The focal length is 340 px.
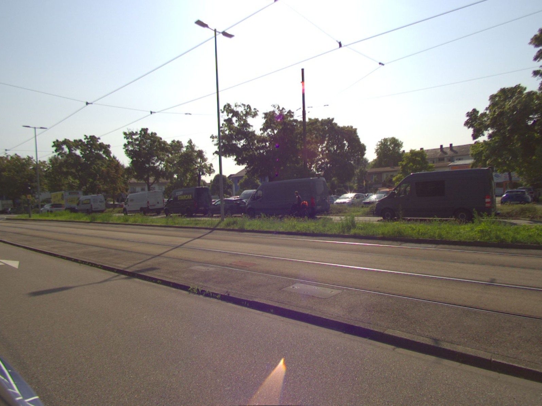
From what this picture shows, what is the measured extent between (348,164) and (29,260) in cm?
4541

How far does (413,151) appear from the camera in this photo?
144ft

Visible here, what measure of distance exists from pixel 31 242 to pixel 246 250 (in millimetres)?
9125

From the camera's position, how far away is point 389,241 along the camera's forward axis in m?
9.91

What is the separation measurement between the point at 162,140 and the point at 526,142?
110 feet

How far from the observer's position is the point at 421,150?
43481mm

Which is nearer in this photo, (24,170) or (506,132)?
(506,132)

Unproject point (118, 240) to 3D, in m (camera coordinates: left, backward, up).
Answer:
(5.74, -12.73, -1.38)

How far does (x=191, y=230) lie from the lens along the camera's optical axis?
15.6m

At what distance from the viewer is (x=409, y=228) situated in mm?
10343

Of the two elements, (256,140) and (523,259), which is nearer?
(523,259)

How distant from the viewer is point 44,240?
13.4m

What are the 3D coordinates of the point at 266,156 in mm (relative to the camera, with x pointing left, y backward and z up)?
(325, -26540, 3538)

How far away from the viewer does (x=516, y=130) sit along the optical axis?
1541cm

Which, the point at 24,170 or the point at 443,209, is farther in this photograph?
the point at 24,170

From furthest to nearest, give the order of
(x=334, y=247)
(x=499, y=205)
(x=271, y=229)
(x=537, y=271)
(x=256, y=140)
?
1. (x=256, y=140)
2. (x=499, y=205)
3. (x=271, y=229)
4. (x=334, y=247)
5. (x=537, y=271)

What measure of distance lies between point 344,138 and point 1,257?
4568cm

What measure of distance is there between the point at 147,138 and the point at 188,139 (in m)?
9.42

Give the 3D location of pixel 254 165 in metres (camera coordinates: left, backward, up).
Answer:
(1.30, -27.57, 2.94)

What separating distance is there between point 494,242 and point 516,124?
9.99m

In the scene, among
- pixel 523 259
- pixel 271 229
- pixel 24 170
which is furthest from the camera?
pixel 24 170

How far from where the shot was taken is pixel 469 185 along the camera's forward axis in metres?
16.0

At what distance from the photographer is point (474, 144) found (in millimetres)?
40443
